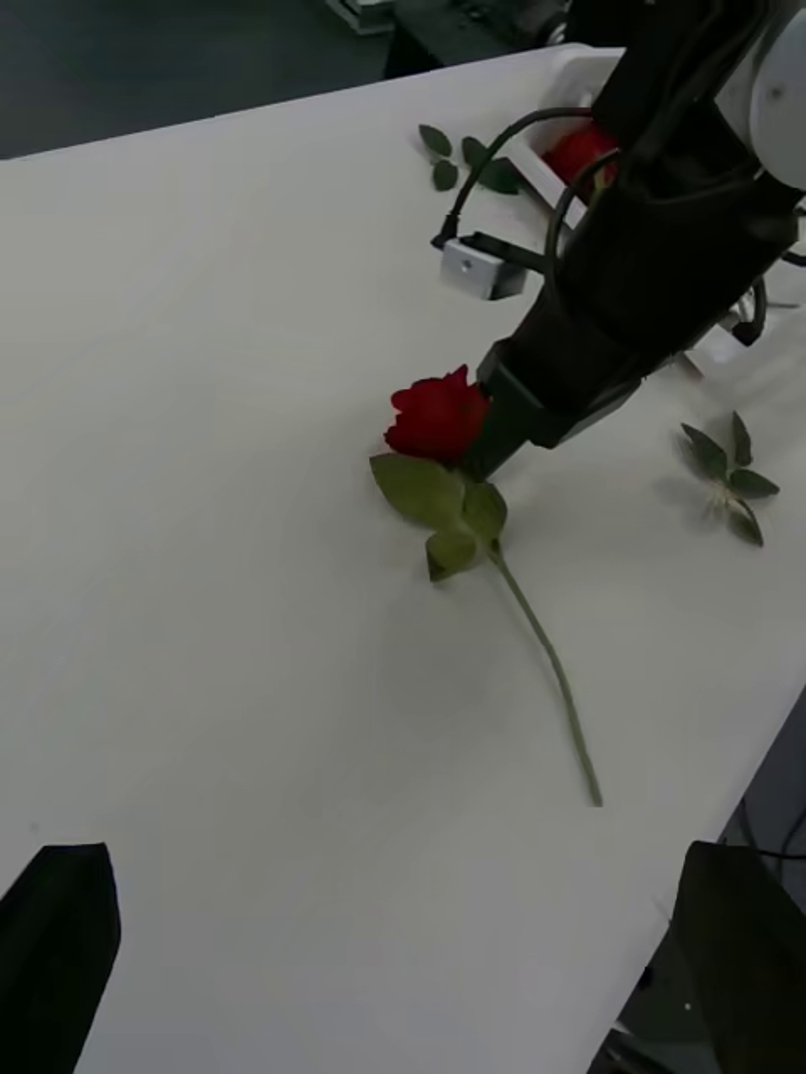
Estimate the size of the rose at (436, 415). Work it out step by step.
Real size ≈ 5.7 cm
Edge pixels: (427, 458), (445, 374)
Apparent size = √((445 − 427)² + (458 − 374)²) = 86 px
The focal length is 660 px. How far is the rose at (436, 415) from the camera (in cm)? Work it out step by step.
Depth = focal length × real size / apparent size = 660 × 5.7 / 86 = 43.7 cm
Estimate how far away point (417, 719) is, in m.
0.404
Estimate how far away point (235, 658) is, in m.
0.388
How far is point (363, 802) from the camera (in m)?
0.371
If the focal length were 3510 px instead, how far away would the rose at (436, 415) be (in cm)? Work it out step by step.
Depth = focal length × real size / apparent size = 3510 × 5.7 / 86 = 232.6 cm
